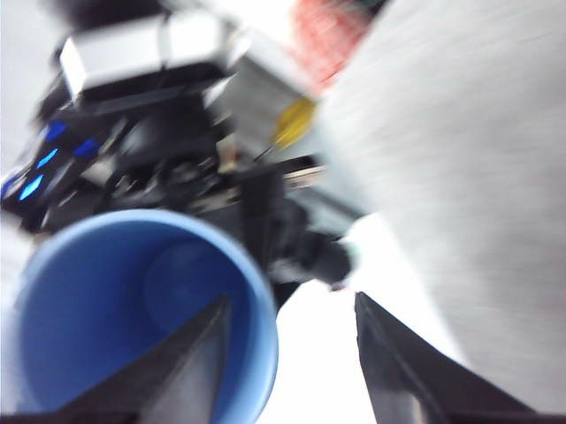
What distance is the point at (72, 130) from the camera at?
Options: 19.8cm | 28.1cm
28.1cm
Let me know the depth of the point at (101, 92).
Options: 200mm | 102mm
200mm
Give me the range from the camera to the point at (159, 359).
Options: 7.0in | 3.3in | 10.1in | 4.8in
3.3in
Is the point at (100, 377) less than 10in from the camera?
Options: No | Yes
Yes
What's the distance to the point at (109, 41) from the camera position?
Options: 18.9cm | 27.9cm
18.9cm
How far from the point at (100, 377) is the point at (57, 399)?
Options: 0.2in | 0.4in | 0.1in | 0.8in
0.8in
